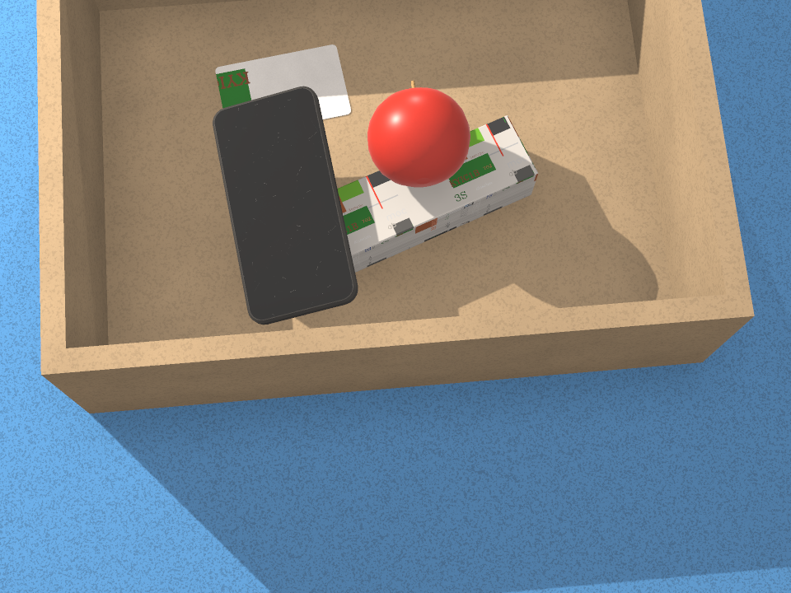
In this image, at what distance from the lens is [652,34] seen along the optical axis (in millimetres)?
829

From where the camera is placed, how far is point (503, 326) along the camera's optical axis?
0.707m

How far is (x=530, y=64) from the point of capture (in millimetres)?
879

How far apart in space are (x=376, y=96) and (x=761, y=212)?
27.5 centimetres

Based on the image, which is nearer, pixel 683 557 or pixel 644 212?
pixel 683 557

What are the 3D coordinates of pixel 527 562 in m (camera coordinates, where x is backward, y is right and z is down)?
(-0.790, 0.083, 0.167)

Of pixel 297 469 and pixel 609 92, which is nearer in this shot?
pixel 297 469

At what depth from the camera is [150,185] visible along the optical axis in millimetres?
852

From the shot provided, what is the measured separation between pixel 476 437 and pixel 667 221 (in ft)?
0.624

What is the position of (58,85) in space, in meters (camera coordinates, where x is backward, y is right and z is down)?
(-0.744, -0.199, -0.125)

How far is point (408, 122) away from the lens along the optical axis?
753 millimetres

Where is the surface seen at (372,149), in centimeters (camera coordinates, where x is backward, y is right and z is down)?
(-77.2, -1.4, -9.0)

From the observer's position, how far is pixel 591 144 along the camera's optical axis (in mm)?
863

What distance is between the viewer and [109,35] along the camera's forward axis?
881 millimetres

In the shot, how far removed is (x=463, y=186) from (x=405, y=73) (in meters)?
0.113

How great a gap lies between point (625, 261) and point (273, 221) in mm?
237

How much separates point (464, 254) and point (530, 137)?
0.097 meters

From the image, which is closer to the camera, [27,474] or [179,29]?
[27,474]

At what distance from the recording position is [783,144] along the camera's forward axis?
868 mm

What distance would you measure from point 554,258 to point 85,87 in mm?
327

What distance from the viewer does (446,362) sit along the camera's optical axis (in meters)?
0.758
